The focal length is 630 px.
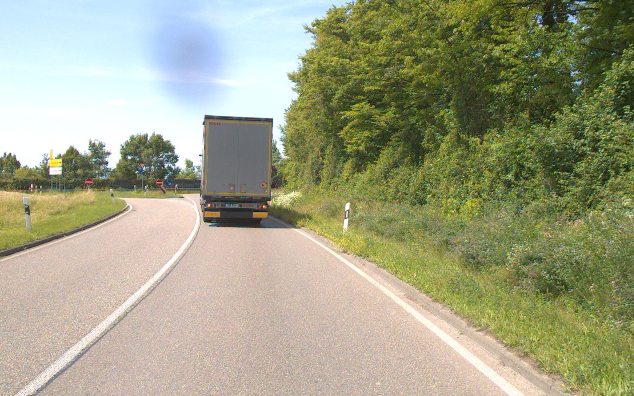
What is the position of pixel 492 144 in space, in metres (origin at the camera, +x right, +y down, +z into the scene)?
(4.75, -1.38, 17.13)

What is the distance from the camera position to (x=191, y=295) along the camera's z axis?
352 inches

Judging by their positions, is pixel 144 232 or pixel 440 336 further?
pixel 144 232

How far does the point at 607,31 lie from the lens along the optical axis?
13421mm

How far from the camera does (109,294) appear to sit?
8880mm

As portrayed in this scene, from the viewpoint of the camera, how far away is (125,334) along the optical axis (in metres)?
6.47

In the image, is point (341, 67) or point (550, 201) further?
point (341, 67)

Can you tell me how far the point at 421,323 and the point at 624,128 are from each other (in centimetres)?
484

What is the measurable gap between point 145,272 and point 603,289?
7.46 m

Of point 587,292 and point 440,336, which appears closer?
point 440,336

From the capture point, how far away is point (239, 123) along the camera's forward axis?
2296 centimetres

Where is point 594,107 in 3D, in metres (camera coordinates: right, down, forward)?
(5.22, -1.63, 11.93)

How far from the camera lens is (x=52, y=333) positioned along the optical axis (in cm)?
656

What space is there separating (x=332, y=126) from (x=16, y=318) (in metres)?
31.3

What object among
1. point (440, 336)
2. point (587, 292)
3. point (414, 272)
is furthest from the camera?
point (414, 272)

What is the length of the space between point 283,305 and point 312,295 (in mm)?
919

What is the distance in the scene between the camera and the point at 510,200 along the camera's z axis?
48.1ft

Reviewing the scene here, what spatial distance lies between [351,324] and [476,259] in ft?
18.1

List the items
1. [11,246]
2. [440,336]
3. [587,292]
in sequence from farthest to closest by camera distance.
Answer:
[11,246] > [587,292] > [440,336]

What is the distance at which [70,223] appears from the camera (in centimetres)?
2047

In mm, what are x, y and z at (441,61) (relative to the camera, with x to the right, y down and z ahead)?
(3652, -3814, 18463)

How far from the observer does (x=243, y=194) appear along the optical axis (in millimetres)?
23120

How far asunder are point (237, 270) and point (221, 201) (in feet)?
49.1
